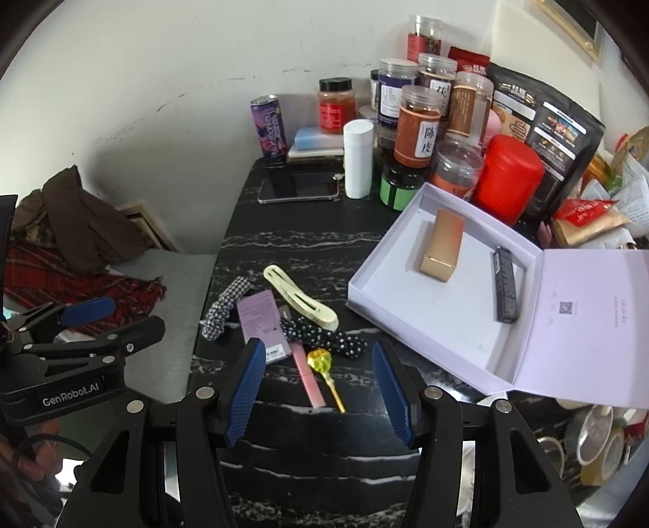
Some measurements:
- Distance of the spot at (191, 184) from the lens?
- approx. 59.7 cm
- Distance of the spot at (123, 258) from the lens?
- approx. 61.2 cm
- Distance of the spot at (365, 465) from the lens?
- approx. 21.5 cm
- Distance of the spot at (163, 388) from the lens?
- approx. 53.3 cm
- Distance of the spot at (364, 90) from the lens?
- approx. 37.6 cm
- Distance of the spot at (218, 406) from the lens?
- approx. 7.0 cm
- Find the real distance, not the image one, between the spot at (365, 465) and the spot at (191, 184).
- approx. 72.6 cm
